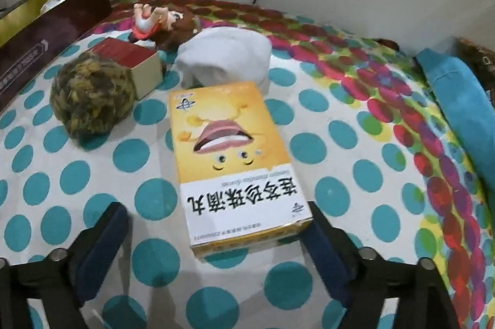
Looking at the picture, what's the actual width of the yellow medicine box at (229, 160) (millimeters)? approx. 50 mm
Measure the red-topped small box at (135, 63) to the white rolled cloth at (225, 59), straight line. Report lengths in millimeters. approx. 62 mm
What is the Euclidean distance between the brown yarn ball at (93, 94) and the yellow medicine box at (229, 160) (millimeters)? approx. 84 mm
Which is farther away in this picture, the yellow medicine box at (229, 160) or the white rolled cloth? the white rolled cloth
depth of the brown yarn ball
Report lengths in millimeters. approx. 121 mm
